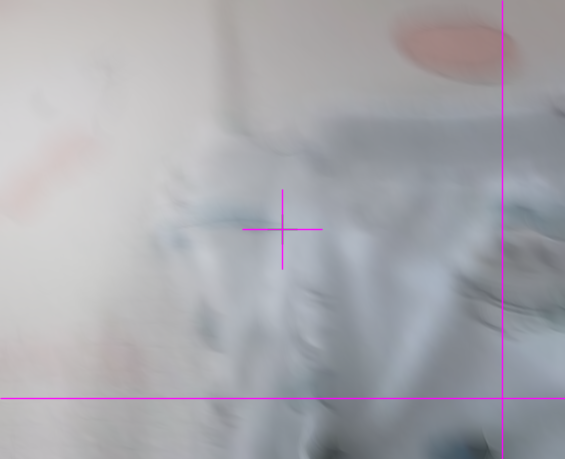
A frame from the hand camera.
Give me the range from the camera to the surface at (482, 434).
Roughly 10.3 centimeters
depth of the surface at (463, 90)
Roughly 20.2 centimeters
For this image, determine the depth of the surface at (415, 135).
Roughly 14.3 centimeters
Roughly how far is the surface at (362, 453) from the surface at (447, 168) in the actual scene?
Roughly 8.6 centimeters
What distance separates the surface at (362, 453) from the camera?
Roughly 10.7 centimeters
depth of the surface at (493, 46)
Roughly 21.8 centimeters
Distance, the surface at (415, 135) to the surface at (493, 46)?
Roughly 11.7 centimeters
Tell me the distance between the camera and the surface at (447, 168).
Roughly 14.1 centimeters
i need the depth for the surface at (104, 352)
Roughly 16.2 centimeters
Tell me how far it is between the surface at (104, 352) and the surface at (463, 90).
Roughly 18.0 centimeters
